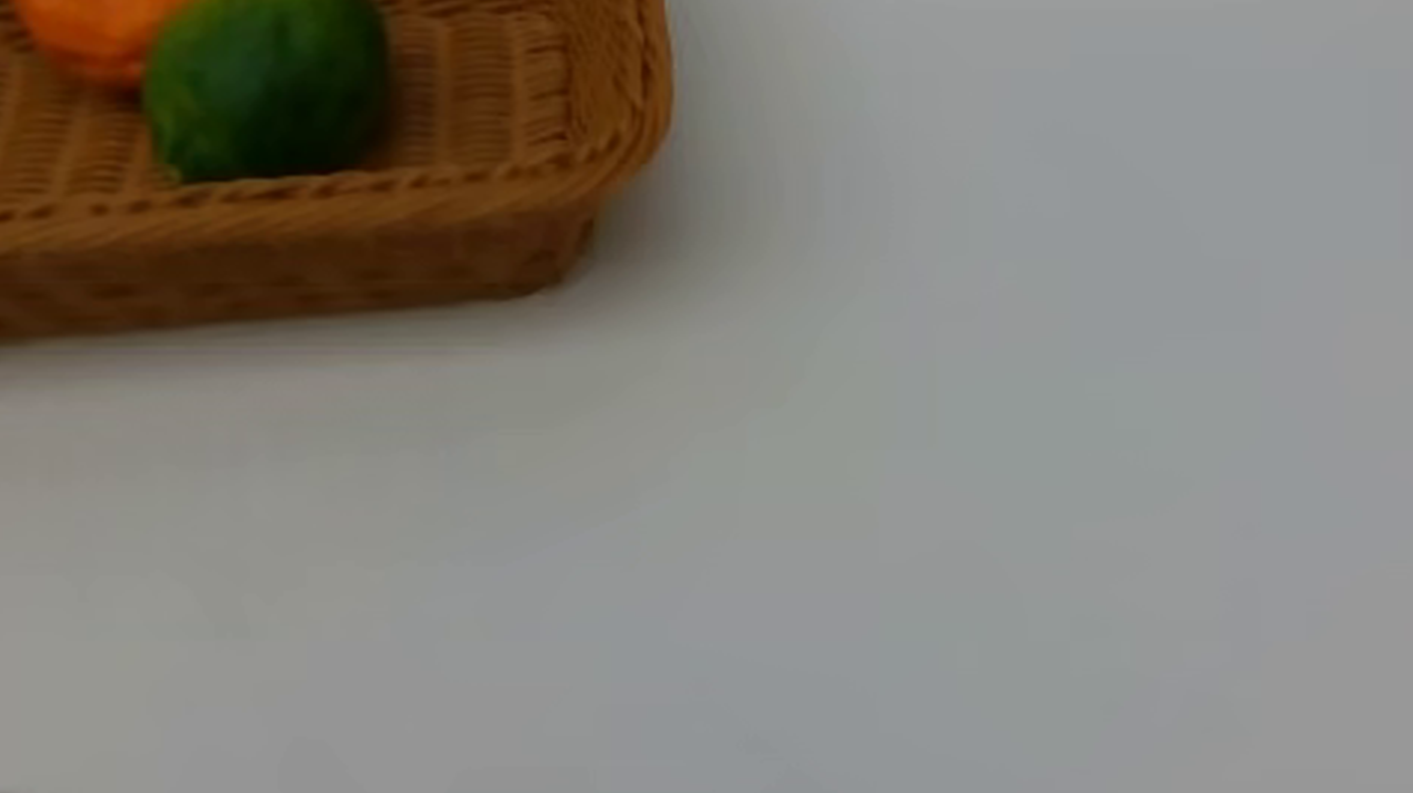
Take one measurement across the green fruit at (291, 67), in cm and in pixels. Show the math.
True size ≈ 7.3 cm
Edge pixels: (145, 80), (388, 59)
Apparent size = √((388 - 145)² + (80 - 59)²) = 244 px
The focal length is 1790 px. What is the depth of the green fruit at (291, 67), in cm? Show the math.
Depth = focal length × true size / apparent size = 1790 × 7.3 / 244 = 53.6 cm
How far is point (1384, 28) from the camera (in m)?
0.619
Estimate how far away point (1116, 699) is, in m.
0.438
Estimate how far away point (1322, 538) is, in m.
0.468
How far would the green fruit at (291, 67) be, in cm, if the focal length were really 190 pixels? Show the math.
Depth = focal length × true size / apparent size = 190 × 7.3 / 244 = 5.7 cm
